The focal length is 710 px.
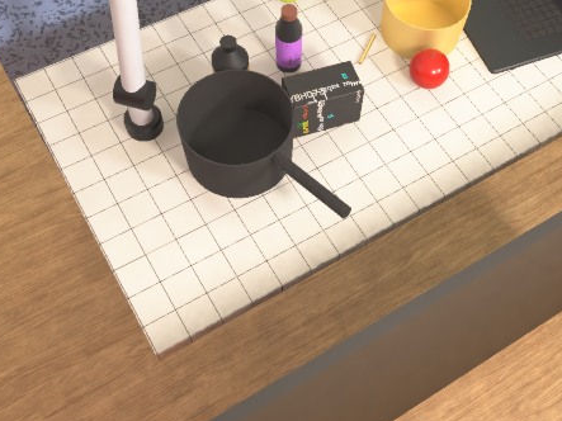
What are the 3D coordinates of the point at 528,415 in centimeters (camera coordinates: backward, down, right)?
(-195.4, 57.7, 69.5)

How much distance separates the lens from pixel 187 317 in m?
1.162

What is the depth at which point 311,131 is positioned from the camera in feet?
4.322

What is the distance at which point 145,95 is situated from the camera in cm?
121.1

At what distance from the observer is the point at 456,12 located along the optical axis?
1435mm

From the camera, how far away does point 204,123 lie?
4.372 ft

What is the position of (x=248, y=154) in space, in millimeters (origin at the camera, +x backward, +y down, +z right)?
(-1301, -104, -60)

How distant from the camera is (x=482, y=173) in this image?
50.63 inches

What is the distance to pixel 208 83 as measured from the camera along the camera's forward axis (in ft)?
4.129

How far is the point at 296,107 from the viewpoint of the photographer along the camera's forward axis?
4.055ft

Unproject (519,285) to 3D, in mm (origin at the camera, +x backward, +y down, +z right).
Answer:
(-1226, 134, 421)

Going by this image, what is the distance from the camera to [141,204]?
125.8 centimetres
